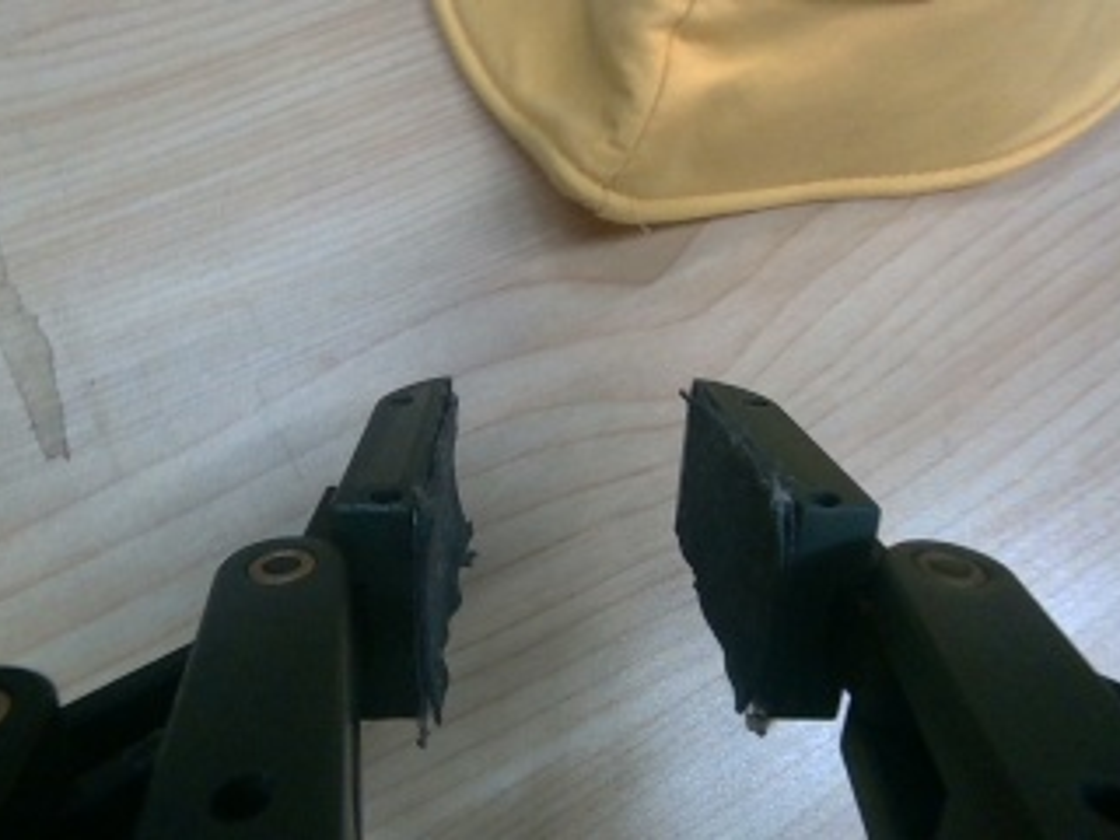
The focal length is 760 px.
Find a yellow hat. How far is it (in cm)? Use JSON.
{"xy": [694, 110], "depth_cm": 12.8}
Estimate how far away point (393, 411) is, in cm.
9.9
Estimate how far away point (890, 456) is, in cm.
14.8
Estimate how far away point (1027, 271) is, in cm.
15.8
